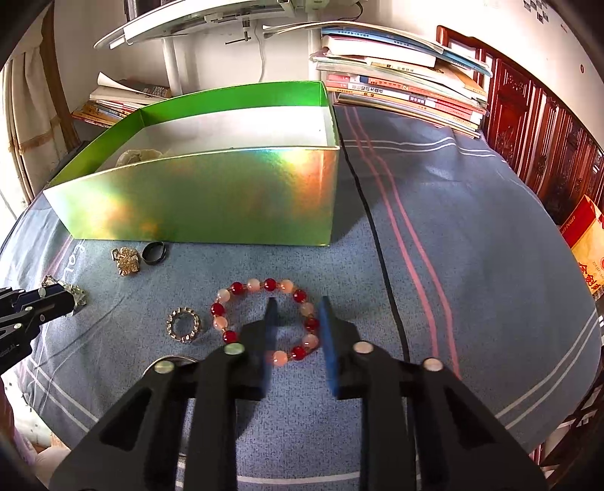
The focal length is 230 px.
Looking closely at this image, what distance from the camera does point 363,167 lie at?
223mm

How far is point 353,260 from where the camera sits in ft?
0.498

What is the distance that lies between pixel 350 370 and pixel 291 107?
0.954 ft

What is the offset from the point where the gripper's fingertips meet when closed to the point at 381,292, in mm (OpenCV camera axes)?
(50, -7, 6)

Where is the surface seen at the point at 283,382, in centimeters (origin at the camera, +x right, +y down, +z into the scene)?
(-0.8, 7.0, 10.3)

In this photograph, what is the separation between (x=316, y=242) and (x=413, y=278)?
0.231 feet

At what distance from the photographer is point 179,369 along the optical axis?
0.217ft

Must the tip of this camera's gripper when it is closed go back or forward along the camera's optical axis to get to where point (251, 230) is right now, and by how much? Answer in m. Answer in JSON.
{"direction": "forward", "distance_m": 0.020}

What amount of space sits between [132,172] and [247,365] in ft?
0.416

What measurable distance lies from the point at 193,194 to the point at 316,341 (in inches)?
4.29

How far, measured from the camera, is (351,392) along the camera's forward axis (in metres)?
0.063

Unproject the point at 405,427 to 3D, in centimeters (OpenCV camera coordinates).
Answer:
(2.7, 4.6, 4.1)

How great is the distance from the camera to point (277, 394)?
99mm

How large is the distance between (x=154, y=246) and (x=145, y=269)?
0.022 m

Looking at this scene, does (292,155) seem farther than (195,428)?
Yes

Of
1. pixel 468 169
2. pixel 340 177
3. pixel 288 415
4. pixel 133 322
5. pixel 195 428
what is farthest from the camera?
pixel 468 169

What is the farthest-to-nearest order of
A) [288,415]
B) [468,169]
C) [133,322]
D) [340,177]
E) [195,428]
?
[468,169] > [340,177] > [133,322] > [288,415] > [195,428]

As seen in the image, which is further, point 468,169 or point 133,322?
point 468,169

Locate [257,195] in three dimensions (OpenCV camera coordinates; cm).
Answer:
(-2.3, -2.8, 12.6)

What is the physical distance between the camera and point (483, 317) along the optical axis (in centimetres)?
11.6

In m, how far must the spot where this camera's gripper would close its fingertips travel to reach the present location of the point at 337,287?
0.027

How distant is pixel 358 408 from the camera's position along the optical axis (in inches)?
3.64

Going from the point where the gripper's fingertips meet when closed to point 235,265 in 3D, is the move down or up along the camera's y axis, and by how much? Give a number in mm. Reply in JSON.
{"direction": "up", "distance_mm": 23}

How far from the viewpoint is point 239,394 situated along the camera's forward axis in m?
0.065

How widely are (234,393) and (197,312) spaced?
3.10 inches

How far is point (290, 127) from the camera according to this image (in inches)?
10.92

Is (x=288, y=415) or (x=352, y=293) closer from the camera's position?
(x=288, y=415)
